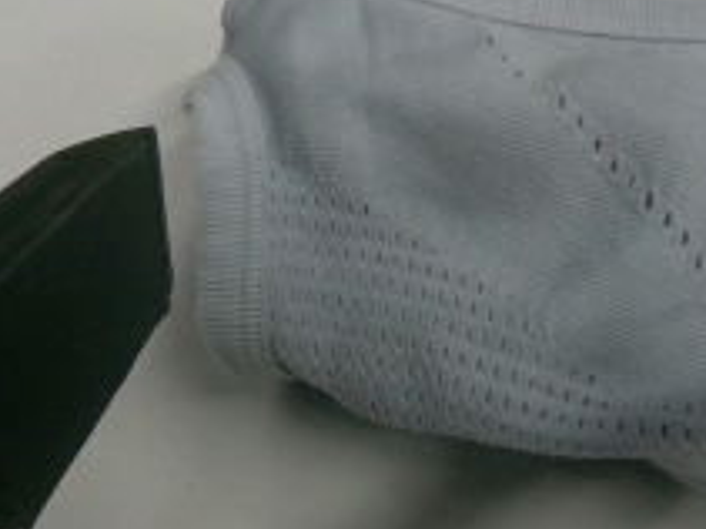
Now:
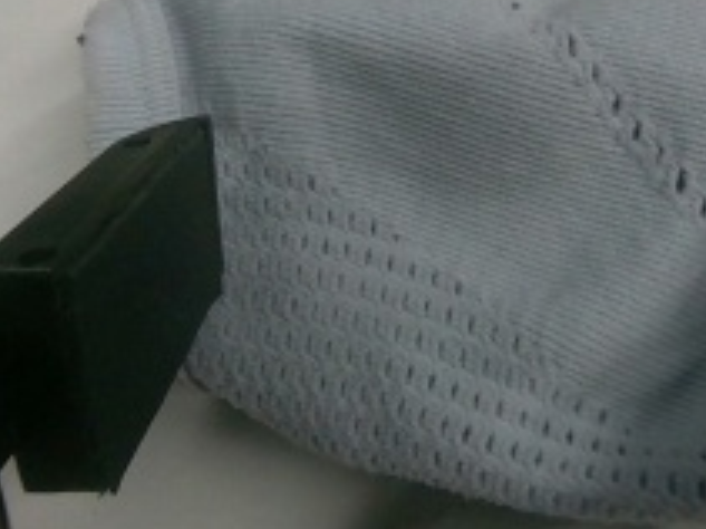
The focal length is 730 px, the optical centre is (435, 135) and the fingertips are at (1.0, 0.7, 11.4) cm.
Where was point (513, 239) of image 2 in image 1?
[521, 250]
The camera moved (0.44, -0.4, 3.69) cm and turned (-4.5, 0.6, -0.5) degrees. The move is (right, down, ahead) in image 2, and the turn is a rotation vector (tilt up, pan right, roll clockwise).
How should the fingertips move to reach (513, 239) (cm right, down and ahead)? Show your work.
Match in image 1: (521, 250)
Lens distortion: small
Without the rotation = (521, 250) rotated by (4.5, -0.6, 0.5) degrees = (512, 192)
Shift in y = 192 − 239 = -47 px
Pixels from centre = 192 − 135 = 57 px
Depth = (focal length × move down − pixels from centre × move ahead) ÷ shift = (730 × (-0.4) − 57 × 3.69) ÷ (-47) = (-292 − 210.33) ÷ (-47) = -502.33 ÷ (-47) = 10.7 cm
Right of the camera = (x − centre x) × depth ÷ focal length = (513 − 435) × 10.7 ÷ 730 = 1.1 cm
Down from the camera = (y − centre y) × depth ÷ focal length = (239 − 135) × 10.7 ÷ 730 = 1.5 cm
Offset = (right, down, depth) − fingertips = (1.1, 1.5, 10.7) − (1.0, 0.7, 11.4) = (0.1, 0.8, -0.7) cm
Between the fingers? yes
